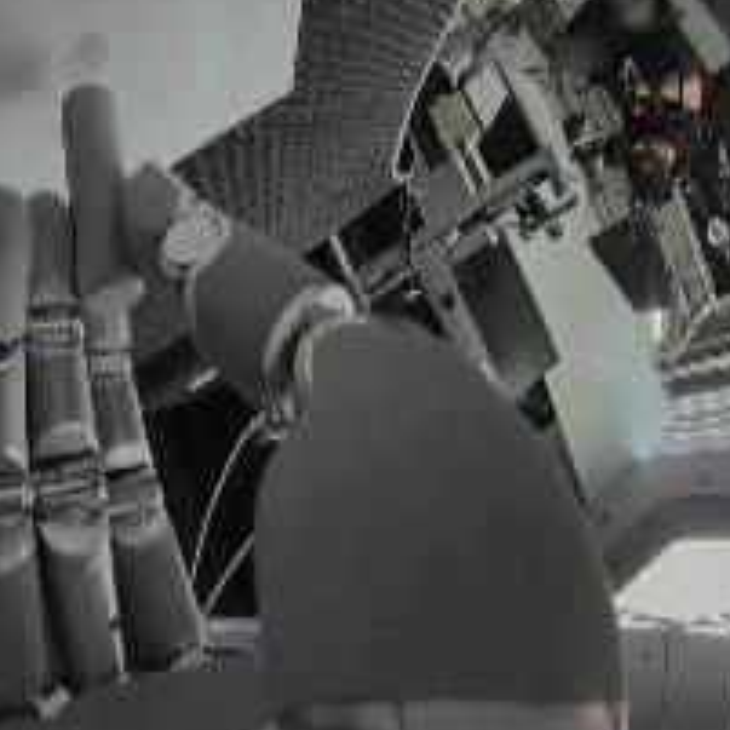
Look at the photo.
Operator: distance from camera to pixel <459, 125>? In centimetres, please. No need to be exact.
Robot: approx. 141 cm
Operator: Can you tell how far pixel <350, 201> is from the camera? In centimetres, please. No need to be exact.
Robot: approx. 54 cm
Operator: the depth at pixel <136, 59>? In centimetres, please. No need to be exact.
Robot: approx. 14 cm
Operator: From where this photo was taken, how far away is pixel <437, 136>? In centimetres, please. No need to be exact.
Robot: approx. 134 cm
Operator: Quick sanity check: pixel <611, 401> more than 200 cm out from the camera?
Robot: yes
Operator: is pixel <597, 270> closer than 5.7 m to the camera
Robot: yes
